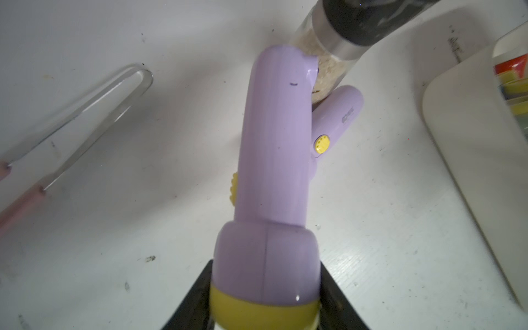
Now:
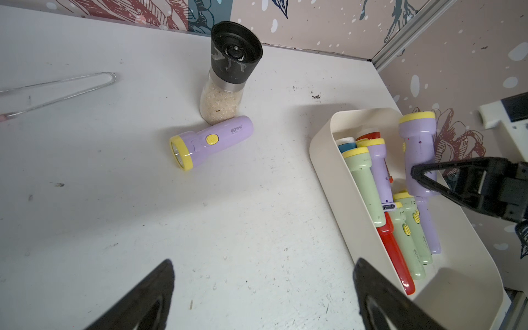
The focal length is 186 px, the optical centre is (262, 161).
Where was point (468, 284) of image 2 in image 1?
out of view
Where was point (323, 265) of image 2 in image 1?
[456, 258]
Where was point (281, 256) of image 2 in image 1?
[411, 262]
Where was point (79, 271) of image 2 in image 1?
out of view
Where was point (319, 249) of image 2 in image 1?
[449, 240]
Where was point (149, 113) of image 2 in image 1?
[212, 117]
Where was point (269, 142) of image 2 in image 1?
[370, 111]
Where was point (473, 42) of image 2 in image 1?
out of view
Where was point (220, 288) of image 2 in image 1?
hidden
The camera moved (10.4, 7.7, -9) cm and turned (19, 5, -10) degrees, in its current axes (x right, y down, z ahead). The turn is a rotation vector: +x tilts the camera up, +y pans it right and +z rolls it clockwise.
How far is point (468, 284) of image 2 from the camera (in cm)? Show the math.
Match in image 1: out of view, so can't triangulate
Depth: about 34.3 cm
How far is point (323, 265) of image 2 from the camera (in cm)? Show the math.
Match in image 1: (456, 258)
Lens distortion: small, but non-square pixels can throw off triangulation
Depth: about 29.0 cm
